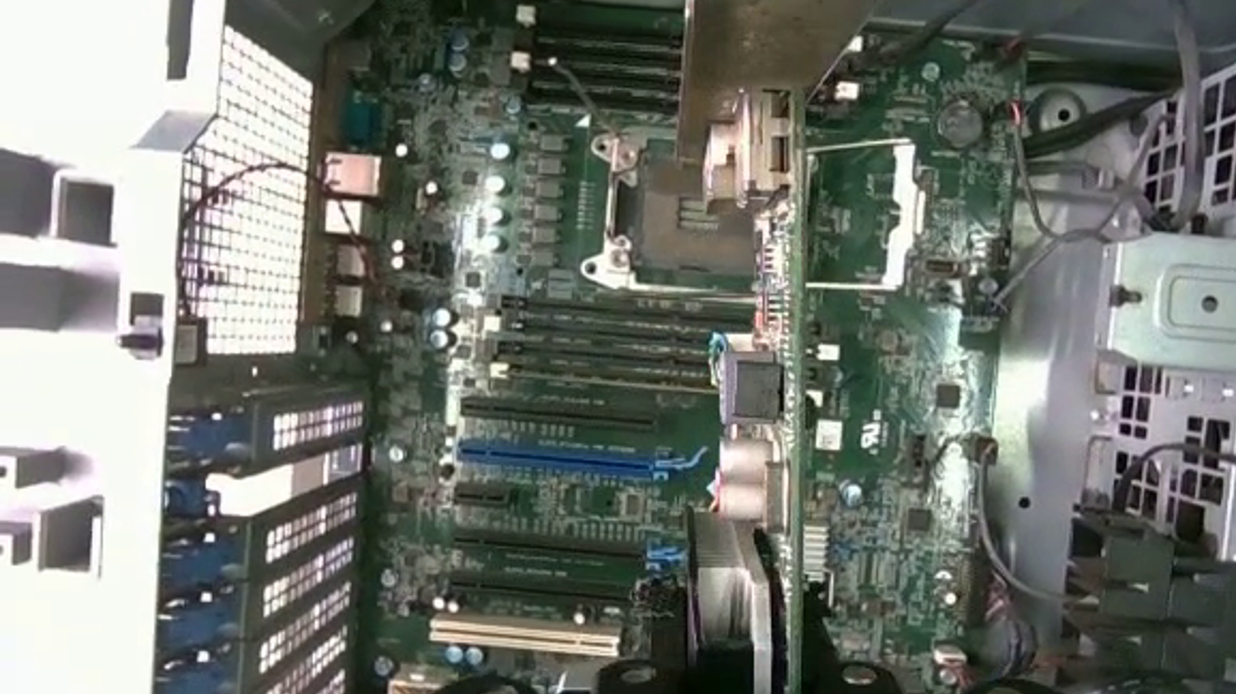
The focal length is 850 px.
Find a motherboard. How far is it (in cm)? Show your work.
Position in the image: (573, 318)
Opposite edges: (366, 346), (992, 384)
Size in pixels = √((992 - 366)² + (384 - 346)²) = 627 px
Actual size ≈ 28.9 cm
Depth = focal length × actual size / size in pixels = 850 × 28.9 / 627 = 39.2 cm
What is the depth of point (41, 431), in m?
0.40
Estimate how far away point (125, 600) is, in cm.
24.1
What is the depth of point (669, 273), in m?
0.39
